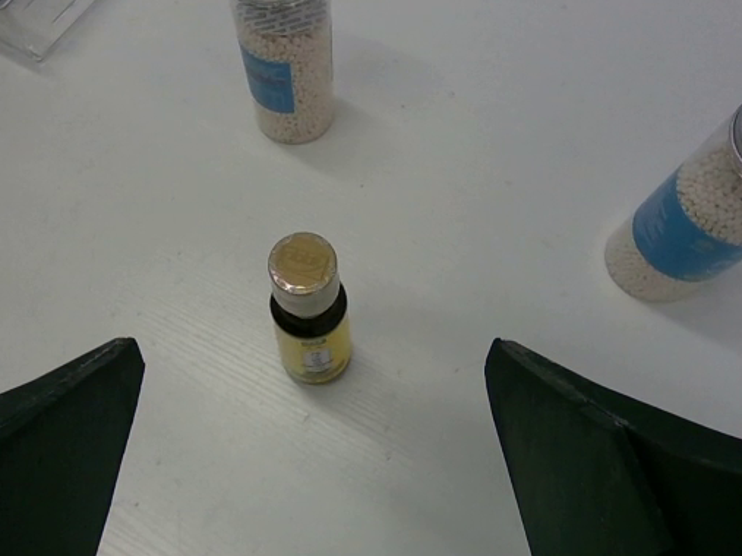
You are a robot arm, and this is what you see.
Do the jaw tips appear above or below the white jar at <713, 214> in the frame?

Below.

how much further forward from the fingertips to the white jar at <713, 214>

123 mm.

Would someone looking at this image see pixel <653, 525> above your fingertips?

No.

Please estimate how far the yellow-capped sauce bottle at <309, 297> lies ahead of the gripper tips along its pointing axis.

60 mm.

